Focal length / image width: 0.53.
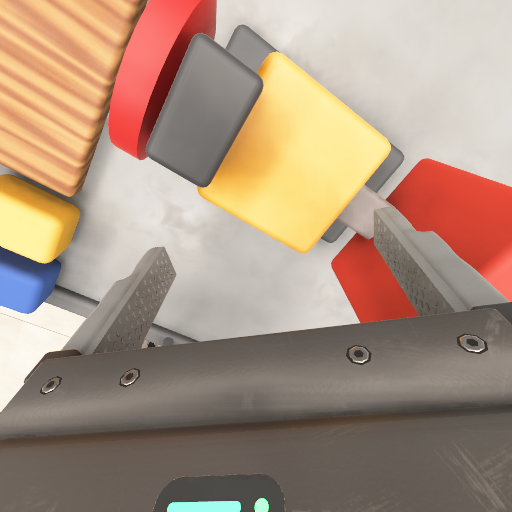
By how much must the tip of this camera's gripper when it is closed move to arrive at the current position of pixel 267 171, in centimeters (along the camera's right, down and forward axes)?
(0.0, -3.9, -0.2)

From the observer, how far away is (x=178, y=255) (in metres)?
0.350

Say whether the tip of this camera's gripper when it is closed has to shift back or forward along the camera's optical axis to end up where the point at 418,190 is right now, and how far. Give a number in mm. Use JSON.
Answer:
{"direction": "forward", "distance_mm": 40}

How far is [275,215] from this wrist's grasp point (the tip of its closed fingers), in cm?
2.1

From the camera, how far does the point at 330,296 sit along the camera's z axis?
1.288ft

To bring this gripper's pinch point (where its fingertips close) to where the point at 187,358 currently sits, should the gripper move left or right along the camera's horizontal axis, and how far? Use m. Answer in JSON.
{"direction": "left", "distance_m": 0.022}

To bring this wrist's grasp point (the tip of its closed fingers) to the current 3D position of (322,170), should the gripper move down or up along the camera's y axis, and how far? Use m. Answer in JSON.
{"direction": "up", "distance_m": 0.040}

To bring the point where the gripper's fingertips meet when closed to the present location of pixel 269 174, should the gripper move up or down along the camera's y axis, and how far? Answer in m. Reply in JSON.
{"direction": "up", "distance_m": 0.038}

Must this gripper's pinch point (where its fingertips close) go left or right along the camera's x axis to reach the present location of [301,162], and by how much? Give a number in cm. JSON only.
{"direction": "right", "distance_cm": 1.8}

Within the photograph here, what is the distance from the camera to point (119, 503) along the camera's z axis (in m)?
0.043

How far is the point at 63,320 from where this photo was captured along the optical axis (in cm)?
150.5

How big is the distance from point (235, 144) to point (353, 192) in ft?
0.230

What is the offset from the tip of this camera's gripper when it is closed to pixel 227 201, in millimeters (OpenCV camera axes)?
(-22, -24, 5)

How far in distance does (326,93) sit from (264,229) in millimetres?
76

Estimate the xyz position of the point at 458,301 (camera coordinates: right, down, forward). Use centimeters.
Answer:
(5.7, 1.3, 7.9)

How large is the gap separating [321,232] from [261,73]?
8.9 cm

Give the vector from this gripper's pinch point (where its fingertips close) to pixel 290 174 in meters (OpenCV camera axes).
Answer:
(0.013, -0.038, -0.001)

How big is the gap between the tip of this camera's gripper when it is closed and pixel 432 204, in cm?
11.0

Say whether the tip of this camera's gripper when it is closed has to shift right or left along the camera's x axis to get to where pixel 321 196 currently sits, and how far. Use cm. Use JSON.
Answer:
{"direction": "right", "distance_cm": 3.1}

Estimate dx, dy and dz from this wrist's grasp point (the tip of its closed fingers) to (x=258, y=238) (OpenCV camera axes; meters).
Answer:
(-0.003, -0.015, 0.190)
